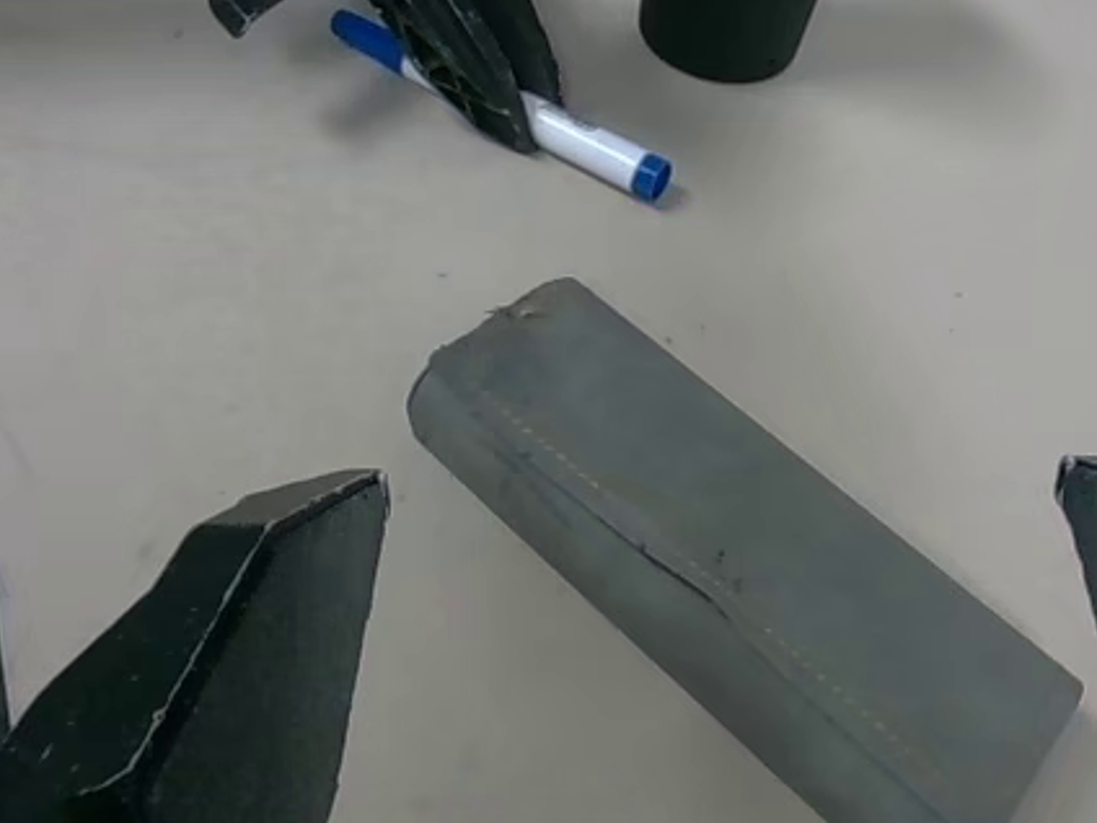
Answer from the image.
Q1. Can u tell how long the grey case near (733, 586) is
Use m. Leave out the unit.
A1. 0.150

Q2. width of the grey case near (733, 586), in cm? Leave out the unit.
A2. 5.5

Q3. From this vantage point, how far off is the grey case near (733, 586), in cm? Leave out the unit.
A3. 21.1

